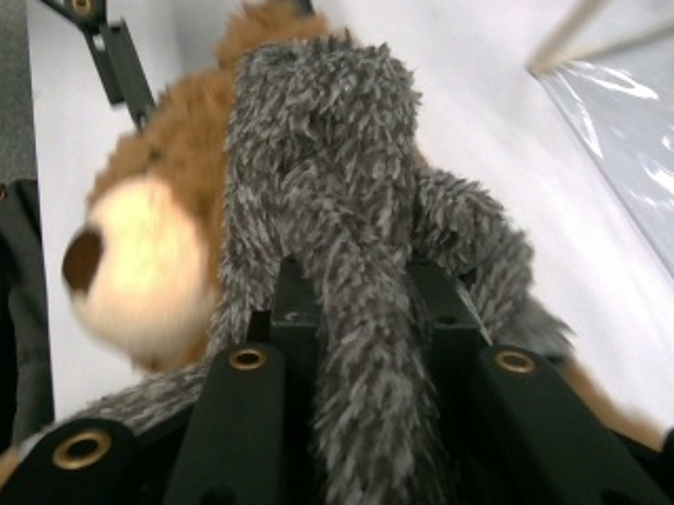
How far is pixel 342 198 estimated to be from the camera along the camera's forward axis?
9.5cm

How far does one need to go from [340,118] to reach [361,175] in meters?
0.015

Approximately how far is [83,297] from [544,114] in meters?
0.267

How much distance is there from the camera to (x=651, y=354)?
0.230 m

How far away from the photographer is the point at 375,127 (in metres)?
0.100

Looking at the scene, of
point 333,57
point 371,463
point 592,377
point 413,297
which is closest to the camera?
point 371,463

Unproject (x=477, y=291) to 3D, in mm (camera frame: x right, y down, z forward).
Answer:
(30, 8, 101)

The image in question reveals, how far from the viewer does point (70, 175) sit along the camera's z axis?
24.0 centimetres

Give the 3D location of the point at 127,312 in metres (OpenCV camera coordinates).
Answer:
(-0.057, 0.016, 0.122)

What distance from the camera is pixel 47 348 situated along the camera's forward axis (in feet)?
0.906

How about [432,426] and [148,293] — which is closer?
[432,426]

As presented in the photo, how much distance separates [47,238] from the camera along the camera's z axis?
0.226m

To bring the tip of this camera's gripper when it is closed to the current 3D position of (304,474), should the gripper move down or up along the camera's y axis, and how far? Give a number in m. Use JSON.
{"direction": "down", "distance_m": 0.027}

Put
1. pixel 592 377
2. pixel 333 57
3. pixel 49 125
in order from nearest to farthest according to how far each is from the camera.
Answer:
pixel 333 57 < pixel 592 377 < pixel 49 125

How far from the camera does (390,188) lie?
96 mm

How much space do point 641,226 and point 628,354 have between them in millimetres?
73

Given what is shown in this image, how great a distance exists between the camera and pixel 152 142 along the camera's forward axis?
0.139 meters

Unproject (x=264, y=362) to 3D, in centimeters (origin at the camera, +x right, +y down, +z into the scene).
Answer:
(-1.1, 1.7, 6.8)

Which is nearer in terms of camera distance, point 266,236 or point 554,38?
point 266,236

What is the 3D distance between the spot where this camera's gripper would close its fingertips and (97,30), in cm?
10.7

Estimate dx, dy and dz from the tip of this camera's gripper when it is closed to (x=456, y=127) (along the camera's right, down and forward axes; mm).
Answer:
(67, -80, 160)

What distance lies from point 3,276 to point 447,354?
1.093ft

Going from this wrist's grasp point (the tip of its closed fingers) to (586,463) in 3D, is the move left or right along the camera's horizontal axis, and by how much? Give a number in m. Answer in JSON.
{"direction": "right", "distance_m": 0.026}

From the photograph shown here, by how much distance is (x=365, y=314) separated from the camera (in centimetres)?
7.7

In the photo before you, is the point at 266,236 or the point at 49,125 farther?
the point at 49,125

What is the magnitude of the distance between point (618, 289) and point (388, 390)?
21.9 centimetres

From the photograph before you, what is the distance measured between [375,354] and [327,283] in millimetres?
17
